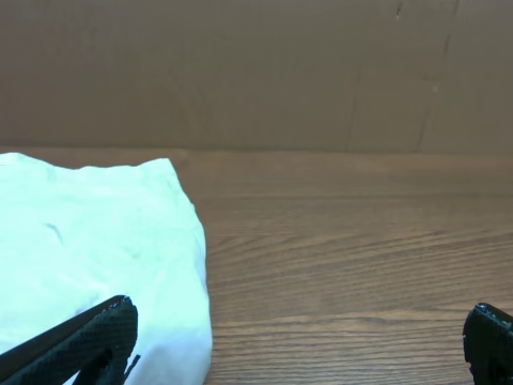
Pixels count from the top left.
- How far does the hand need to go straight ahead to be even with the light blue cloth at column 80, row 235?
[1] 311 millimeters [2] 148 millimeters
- 2
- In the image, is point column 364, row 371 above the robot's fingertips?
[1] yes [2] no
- 2
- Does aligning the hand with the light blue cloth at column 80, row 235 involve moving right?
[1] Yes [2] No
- 2
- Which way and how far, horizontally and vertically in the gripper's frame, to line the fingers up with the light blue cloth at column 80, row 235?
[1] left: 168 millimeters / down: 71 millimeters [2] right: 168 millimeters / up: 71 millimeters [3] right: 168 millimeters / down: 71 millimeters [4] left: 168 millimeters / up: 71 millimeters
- 1
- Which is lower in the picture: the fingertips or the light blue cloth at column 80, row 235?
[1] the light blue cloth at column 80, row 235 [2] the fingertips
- 2
